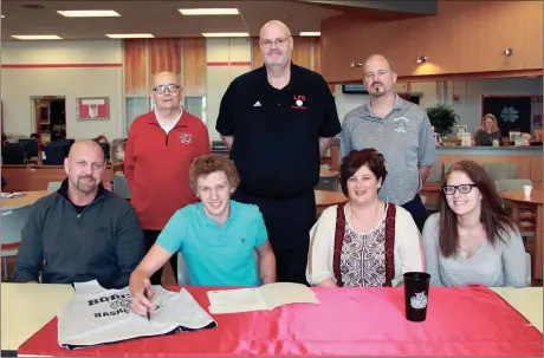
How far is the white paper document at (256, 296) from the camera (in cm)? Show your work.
Endpoints: (208, 306), (315, 293)
Real span ≈ 34.3 cm
Apparent span = √((315 − 208)² + (306 − 293)²) = 108 px
Focal length ≈ 540 px
Depth = focal length × real span ÷ apparent span = 540 × 34.3 ÷ 108 = 171.5 cm
